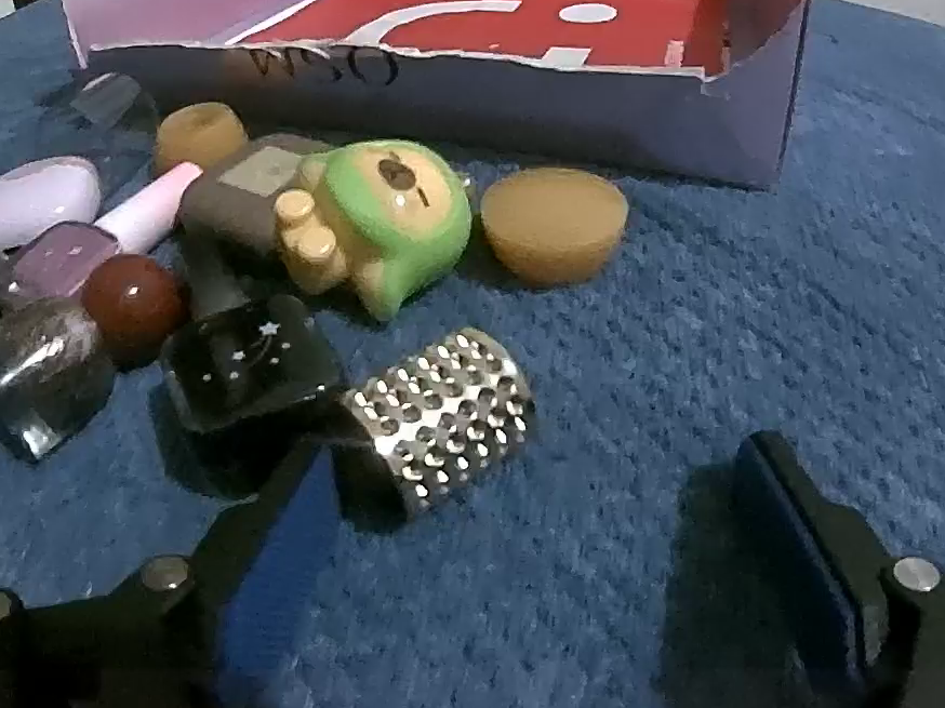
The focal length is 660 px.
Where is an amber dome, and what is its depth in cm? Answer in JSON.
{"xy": [554, 228], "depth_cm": 16.2}
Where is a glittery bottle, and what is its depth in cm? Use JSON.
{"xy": [40, 374], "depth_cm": 11.1}
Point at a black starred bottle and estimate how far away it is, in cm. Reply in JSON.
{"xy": [251, 374], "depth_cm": 11.6}
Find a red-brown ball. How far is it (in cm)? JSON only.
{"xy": [134, 304], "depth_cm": 13.4}
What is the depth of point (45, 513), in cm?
10.5
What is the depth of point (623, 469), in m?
0.124
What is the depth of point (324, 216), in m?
0.145
